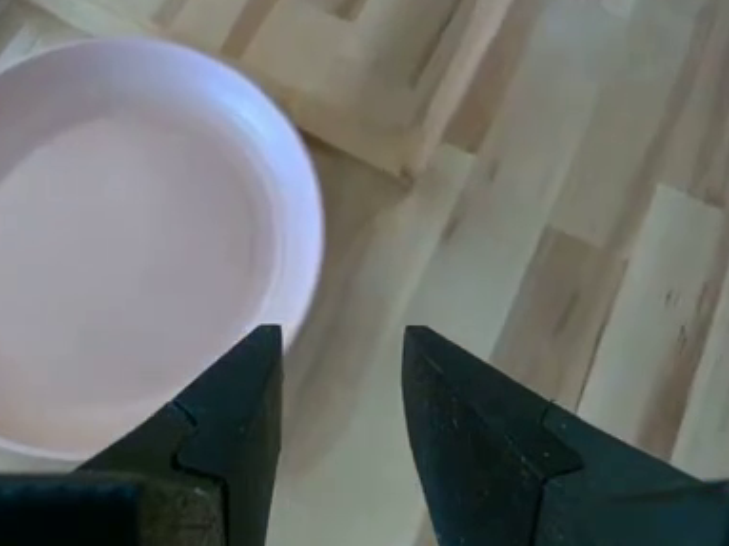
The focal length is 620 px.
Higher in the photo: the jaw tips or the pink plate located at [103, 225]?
the pink plate located at [103, 225]

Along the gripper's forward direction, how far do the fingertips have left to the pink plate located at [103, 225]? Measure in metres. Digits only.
0.188

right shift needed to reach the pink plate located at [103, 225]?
no

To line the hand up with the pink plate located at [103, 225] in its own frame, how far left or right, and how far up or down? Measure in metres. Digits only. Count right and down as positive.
[-0.104, 0.037]

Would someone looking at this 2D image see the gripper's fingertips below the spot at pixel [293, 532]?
no

